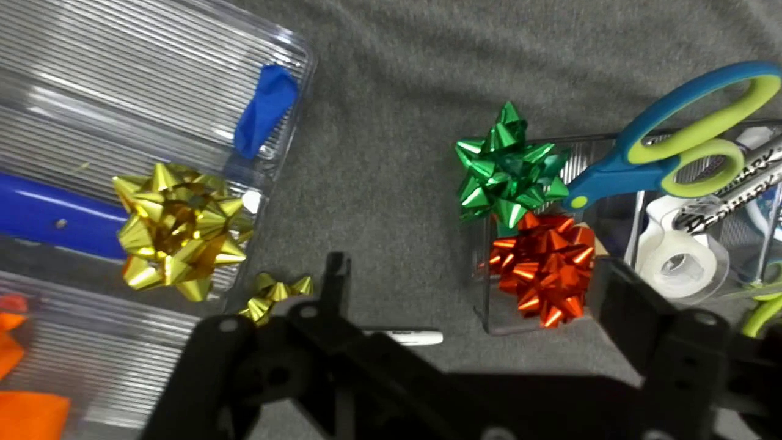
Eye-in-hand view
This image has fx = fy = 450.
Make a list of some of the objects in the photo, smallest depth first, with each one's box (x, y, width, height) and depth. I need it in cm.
- gold gift bow: [114, 163, 138, 138], 21.5 cm
- blue plastic handle: [0, 173, 128, 86], 22.1 cm
- clear plastic tray: [0, 272, 197, 168], 23.0 cm
- green gift bow: [455, 102, 114, 127], 23.3 cm
- clear plastic tray: [0, 0, 315, 315], 25.1 cm
- red gift bow: [489, 212, 106, 116], 26.2 cm
- blue green scissors: [562, 62, 220, 149], 27.1 cm
- gold gift bow: [239, 273, 74, 52], 29.5 cm
- white tape roll: [637, 230, 80, 68], 31.3 cm
- clear plastic tray: [463, 119, 319, 217], 32.2 cm

